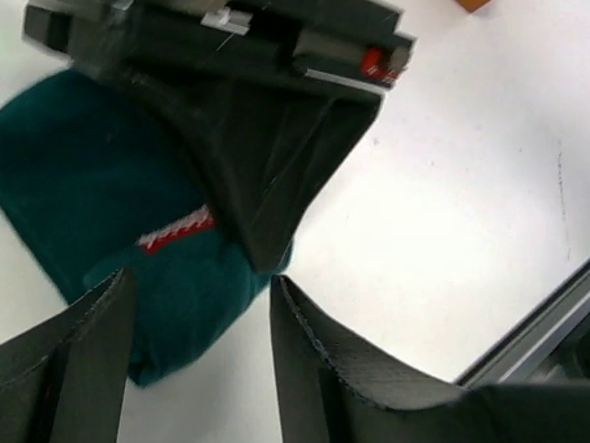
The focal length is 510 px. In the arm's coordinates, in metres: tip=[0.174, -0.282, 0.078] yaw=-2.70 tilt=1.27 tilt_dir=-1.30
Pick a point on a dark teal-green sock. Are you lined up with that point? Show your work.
Dark teal-green sock: at (100, 186)
Where the gripper would land if lowered vertically: (159, 303)
Offset right in the picture ~ -0.020 m
Offset up in the picture ~ 0.049 m
Picture right, in the arm's axes = (cos(yaw), sin(yaw)) = (cos(-2.70), sin(-2.70)) = (-0.904, -0.427)
Picture up, in the arm's axes = (-sin(yaw), cos(yaw)) = (0.427, -0.904)
Move = offset right * picture right + offset up * picture up = -0.020 * (-0.904, -0.427) + 0.049 * (0.427, -0.904) = (0.039, -0.036) m
Goal = tip + move = (0.174, -0.282) + (0.039, -0.036) = (0.213, -0.318) m
Distance to move = sqrt(0.039**2 + (-0.036)**2) = 0.053 m
Lined up (within 0.02 m)? 0.053 >= 0.02, so no
